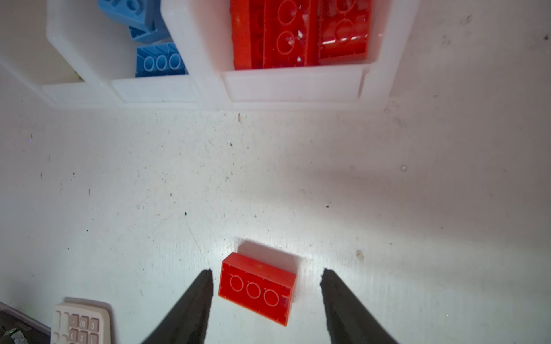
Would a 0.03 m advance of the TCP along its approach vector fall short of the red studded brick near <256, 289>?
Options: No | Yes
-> Yes
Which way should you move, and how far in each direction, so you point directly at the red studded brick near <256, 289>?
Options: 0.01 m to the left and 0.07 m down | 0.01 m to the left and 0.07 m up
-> 0.01 m to the left and 0.07 m down
